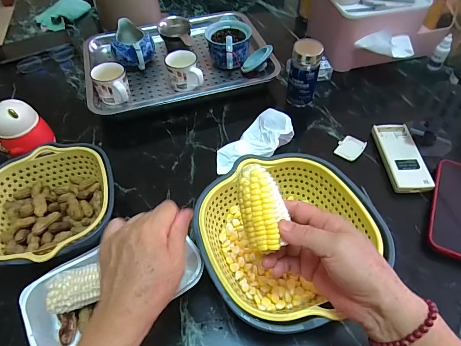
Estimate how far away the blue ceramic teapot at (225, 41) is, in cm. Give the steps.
Opposite edges: (228, 19), (228, 69)
Real size ≈ 9.7 cm
Apparent size = 69 - 19 = 50 px
Focal length ≈ 330 px
Depth = focal length × real size / apparent size = 330 × 9.7 / 50 = 64.0 cm
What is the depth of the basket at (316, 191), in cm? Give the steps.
Opposite edges: (207, 185), (338, 320)
Real size ≈ 22.8 cm
Apparent size = √((338 - 207)² + (320 - 185)²) = 188 px
Depth = focal length × real size / apparent size = 330 × 22.8 / 188 = 40.0 cm
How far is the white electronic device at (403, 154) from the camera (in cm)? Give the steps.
Opposite edges: (389, 124), (416, 193)
Real size ≈ 11.8 cm
Apparent size = √((416 - 389)² + (193 - 124)²) = 74 px
Depth = focal length × real size / apparent size = 330 × 11.8 / 74 = 52.6 cm
